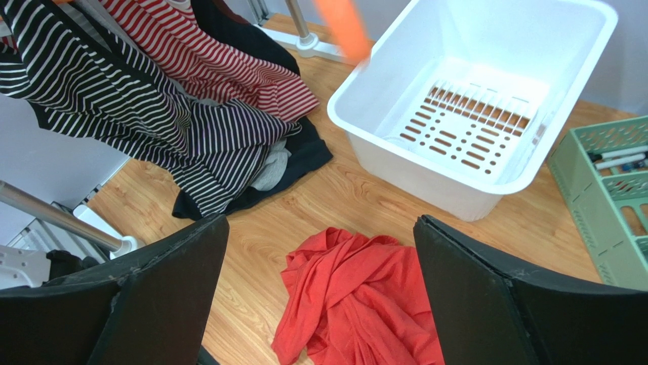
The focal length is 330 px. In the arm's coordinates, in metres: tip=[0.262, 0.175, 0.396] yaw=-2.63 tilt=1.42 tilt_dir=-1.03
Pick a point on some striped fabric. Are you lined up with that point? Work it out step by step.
Striped fabric: pixel (102, 95)
Spot straight below the gripper: (373, 318)
Offset right in the image ≈ -0.318 m
Offset up in the image ≈ 0.257 m
Image right, in the arm's axes = (cos(yaw), sin(yaw)) = (cos(-2.63), sin(-2.63)) = (-0.872, -0.490)
Image up, in the arm's axes = (-sin(yaw), cos(yaw)) = (0.490, -0.872)
Move = offset right × image right + offset up × image up = -0.318 × (-0.872, -0.490) + 0.257 × (0.490, -0.872) = (0.403, -0.068) m
Goal = tip + move = (0.262, 0.175) + (0.403, -0.068) = (0.665, 0.107) m
Length of the move = √(0.403² + (-0.068)²) = 0.409 m
Lined up (within 0.02 m)? 0.409 ≥ 0.02, so no
